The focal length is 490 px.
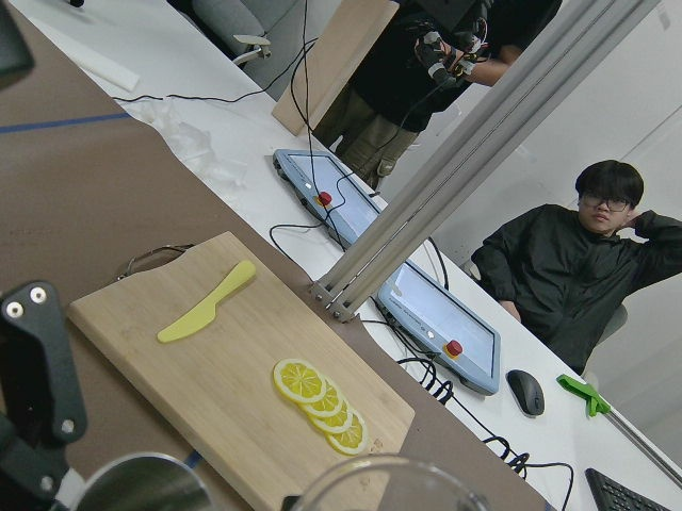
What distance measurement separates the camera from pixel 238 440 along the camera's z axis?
43.4cm

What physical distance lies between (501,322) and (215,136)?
0.82m

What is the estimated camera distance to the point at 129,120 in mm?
690

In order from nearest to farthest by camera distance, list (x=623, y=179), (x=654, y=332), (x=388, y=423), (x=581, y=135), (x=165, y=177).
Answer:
(x=388, y=423)
(x=165, y=177)
(x=623, y=179)
(x=581, y=135)
(x=654, y=332)

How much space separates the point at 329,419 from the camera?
0.50m

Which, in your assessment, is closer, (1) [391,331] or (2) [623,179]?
(1) [391,331]

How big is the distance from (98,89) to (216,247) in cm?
32.1

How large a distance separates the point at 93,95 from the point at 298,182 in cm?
45.0

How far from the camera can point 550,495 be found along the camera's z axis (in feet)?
2.82

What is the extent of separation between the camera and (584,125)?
7.221 ft

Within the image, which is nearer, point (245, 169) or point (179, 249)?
point (179, 249)

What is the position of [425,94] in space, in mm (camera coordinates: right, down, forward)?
(255, -488, 1505)

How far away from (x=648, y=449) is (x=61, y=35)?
1.63 m

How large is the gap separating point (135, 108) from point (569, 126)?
1.95 m

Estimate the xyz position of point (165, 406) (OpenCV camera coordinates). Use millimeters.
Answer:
(-151, 130, 420)

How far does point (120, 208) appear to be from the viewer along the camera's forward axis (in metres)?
0.57

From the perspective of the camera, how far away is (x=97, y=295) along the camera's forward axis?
1.472ft

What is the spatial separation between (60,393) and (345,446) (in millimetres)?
371

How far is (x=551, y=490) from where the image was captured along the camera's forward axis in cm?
87.7

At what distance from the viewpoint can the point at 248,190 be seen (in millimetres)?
967

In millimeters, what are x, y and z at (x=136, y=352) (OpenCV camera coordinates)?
(-180, 87, 433)

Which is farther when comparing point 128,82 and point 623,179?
point 623,179

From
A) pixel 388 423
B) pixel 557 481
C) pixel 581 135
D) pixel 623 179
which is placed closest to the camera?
pixel 388 423
